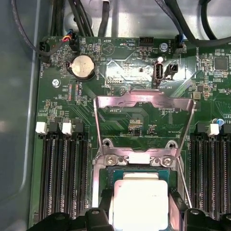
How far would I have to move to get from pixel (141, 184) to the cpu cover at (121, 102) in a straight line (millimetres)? Approx. 71 mm
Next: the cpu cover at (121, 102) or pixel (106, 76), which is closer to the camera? The cpu cover at (121, 102)
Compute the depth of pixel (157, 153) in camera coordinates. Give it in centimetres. Approx. 15.6 cm
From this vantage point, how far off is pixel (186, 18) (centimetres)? Approx. 18.6 cm
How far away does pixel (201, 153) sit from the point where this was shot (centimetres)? Approx. 15.5 cm
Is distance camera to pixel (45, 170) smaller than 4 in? No
